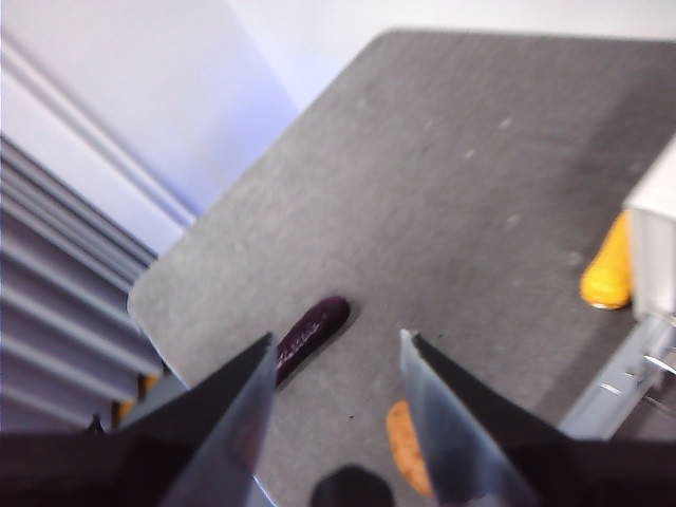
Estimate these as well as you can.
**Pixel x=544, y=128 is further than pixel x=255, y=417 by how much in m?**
0.573

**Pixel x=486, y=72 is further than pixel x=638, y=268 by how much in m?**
0.404

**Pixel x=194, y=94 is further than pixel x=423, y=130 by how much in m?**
0.491

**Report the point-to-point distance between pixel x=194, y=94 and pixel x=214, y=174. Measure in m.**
0.228

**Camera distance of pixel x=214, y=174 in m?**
1.384

